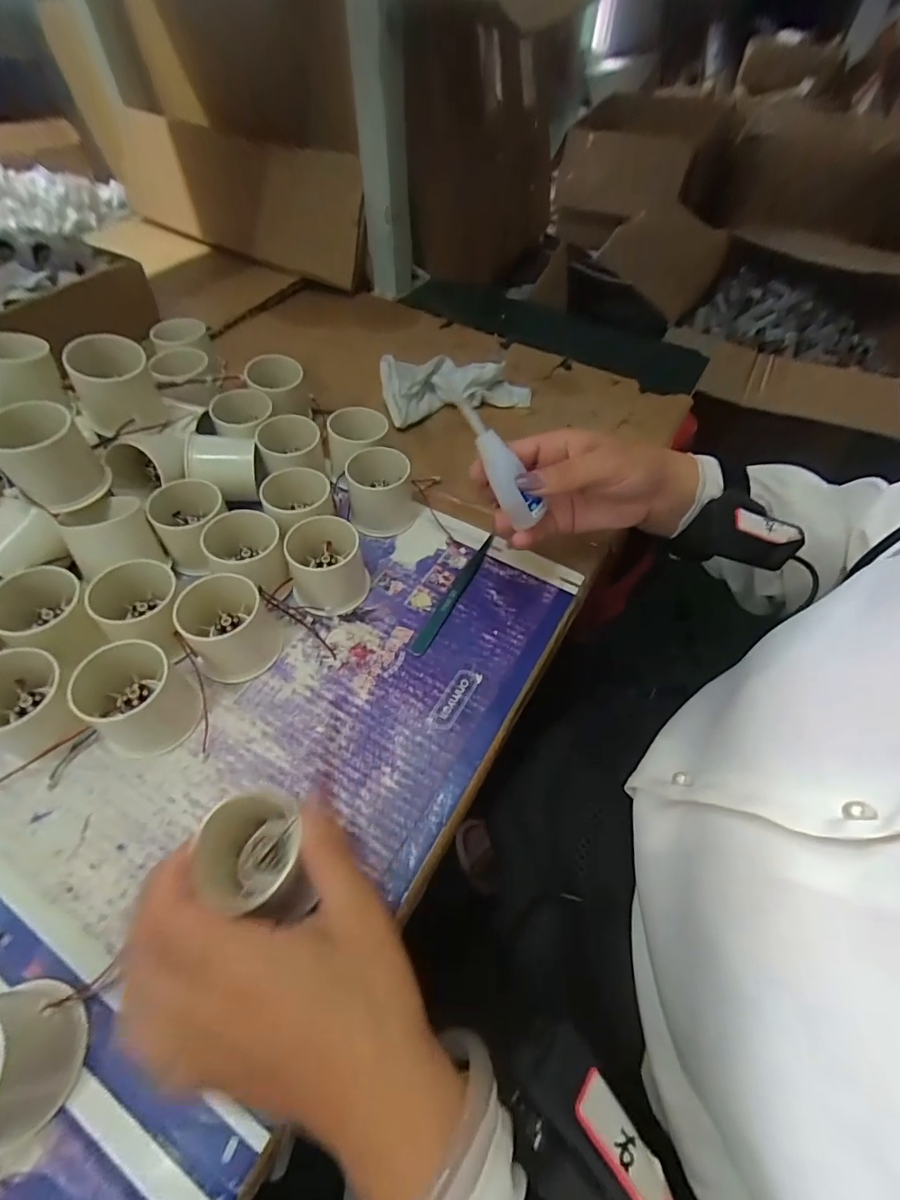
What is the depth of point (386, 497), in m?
0.387
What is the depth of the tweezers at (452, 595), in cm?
38.1
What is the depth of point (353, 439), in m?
0.411
